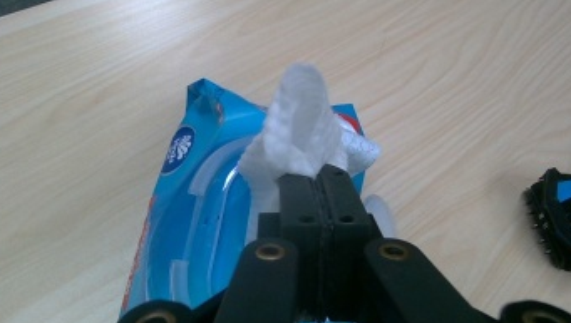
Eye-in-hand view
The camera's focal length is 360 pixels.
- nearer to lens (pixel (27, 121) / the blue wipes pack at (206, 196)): the blue wipes pack at (206, 196)
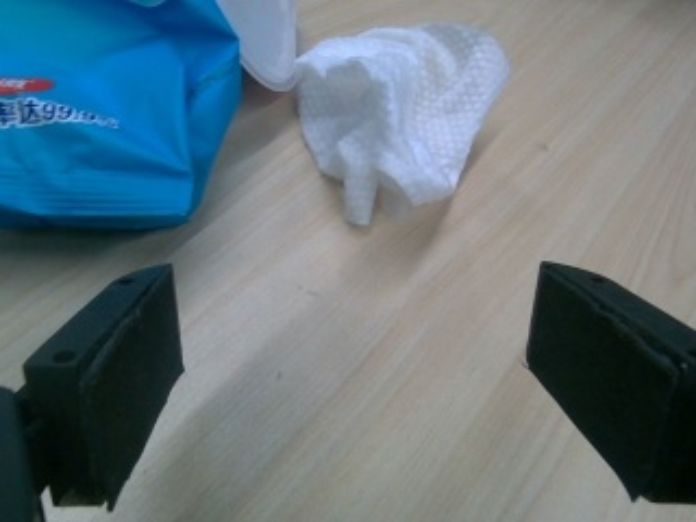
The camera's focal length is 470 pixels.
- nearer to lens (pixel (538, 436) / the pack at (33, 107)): the pack at (33, 107)
